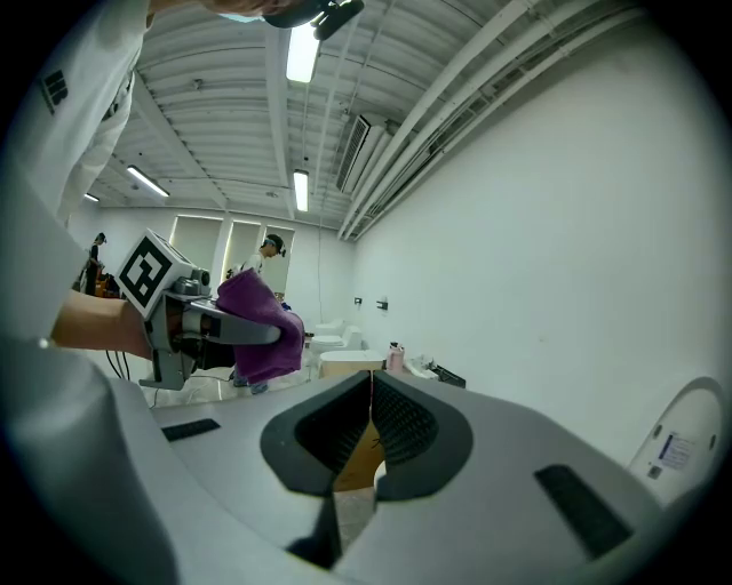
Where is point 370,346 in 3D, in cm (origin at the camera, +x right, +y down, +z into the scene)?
(3.0, 93.6, 261.1)

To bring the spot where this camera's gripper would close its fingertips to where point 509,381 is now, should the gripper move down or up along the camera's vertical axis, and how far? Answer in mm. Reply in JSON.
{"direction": "down", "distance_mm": 433}

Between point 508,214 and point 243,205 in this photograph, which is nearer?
point 508,214

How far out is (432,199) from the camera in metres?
1.56

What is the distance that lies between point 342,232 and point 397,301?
2.56 meters

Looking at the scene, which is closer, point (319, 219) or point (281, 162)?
point (281, 162)

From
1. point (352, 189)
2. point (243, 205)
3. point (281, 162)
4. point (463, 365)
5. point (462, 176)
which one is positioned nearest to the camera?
point (463, 365)

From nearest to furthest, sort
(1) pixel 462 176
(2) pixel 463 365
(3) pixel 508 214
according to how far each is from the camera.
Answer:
(3) pixel 508 214 < (2) pixel 463 365 < (1) pixel 462 176

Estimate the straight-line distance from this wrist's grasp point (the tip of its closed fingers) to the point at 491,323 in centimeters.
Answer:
105.6

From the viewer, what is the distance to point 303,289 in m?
4.14

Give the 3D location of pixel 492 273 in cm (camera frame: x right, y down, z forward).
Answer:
(74.7, -8.2, 90.2)

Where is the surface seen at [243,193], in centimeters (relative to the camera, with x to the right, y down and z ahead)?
(-279.7, -209.7, 306.8)

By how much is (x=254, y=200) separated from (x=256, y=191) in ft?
1.74

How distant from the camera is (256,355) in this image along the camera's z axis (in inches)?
7.00

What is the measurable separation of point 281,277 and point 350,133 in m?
3.46

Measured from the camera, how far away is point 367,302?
3.00 meters

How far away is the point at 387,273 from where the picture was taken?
2.39 m

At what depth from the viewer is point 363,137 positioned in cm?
135.4

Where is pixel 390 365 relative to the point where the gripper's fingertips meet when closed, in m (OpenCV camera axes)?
(0.140, 0.409, 0.856)

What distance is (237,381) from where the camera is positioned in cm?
146.0

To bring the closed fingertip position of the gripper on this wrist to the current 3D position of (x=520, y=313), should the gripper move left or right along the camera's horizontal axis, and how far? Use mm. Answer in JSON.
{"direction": "right", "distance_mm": 783}

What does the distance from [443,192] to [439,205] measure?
0.12 m

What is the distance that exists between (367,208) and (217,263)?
12.941 feet

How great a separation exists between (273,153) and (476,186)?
2.63 meters

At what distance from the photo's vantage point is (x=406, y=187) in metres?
1.90

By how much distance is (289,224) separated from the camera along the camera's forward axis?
4.16 m

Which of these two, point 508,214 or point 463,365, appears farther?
point 463,365
